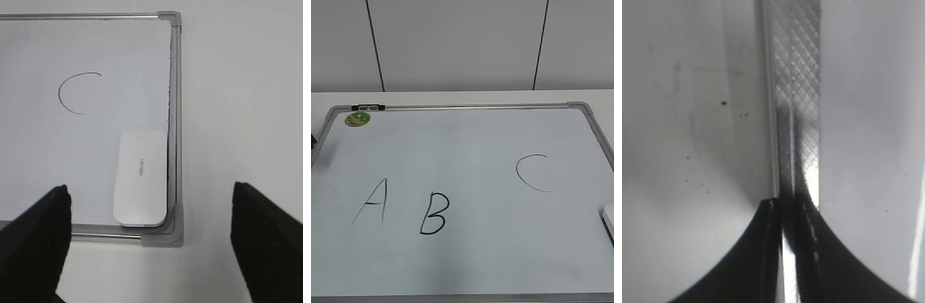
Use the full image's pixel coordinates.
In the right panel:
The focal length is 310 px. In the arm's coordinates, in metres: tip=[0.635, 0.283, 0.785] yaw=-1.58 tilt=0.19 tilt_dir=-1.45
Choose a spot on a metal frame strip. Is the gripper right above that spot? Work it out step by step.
Metal frame strip: pixel (795, 94)
Where the gripper would land: (780, 225)
Gap right in the picture ≈ 0.004 m
Gap up in the picture ≈ 0.054 m
Picture right, in the arm's axes = (cos(yaw), sin(yaw)) = (cos(-1.58), sin(-1.58)) = (-0.009, -1.000)
Picture up, in the arm's axes = (-sin(yaw), cos(yaw)) = (1.000, -0.009)
Move = gap right * picture right + gap up * picture up = 0.004 * (-0.009, -1.000) + 0.054 * (1.000, -0.009) = (0.054, -0.004) m
Goal = tip + move = (0.635, 0.283) + (0.054, -0.004) = (0.689, 0.279) m
Length of the move = sqrt(0.054^2 + (-0.004)^2) = 0.054 m
Lined up (within 0.02 m)? 0.054 >= 0.02, so no
